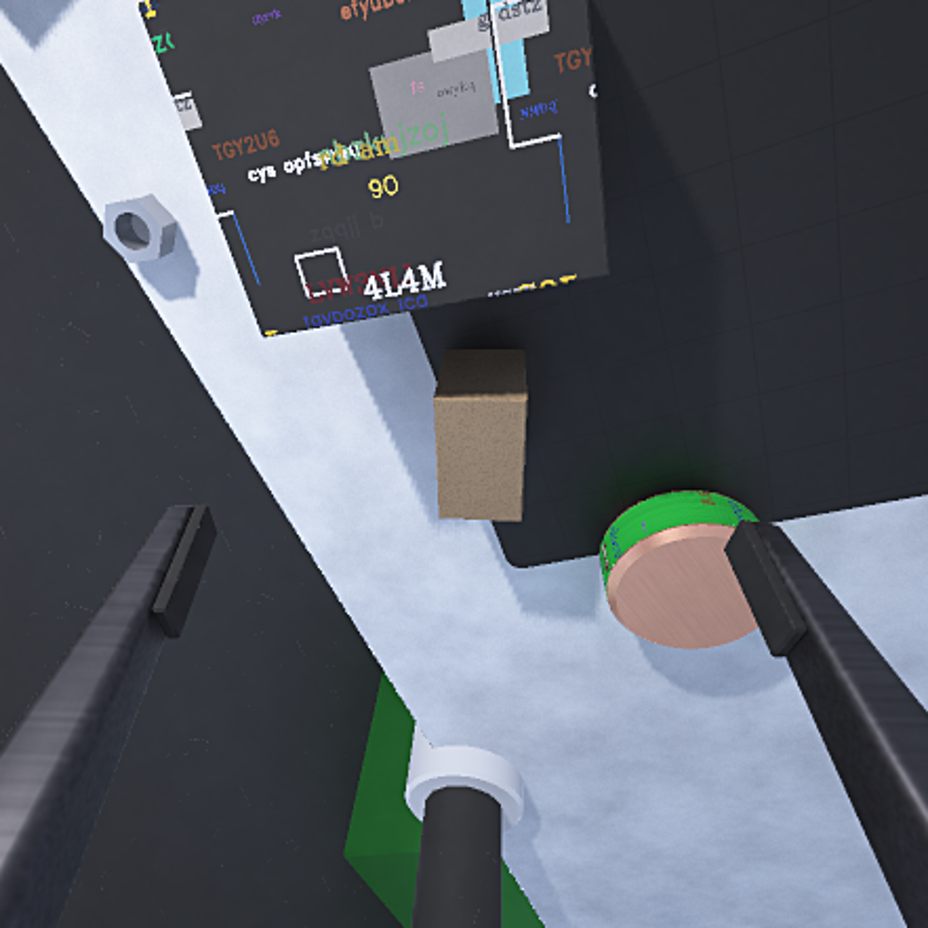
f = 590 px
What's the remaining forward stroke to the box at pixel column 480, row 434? 10.4 cm
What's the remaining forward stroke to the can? 9.6 cm
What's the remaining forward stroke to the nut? 17.9 cm
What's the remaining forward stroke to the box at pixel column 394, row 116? 11.1 cm
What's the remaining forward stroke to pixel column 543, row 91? 10.8 cm
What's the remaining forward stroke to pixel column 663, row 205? 16.4 cm
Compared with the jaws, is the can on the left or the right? right
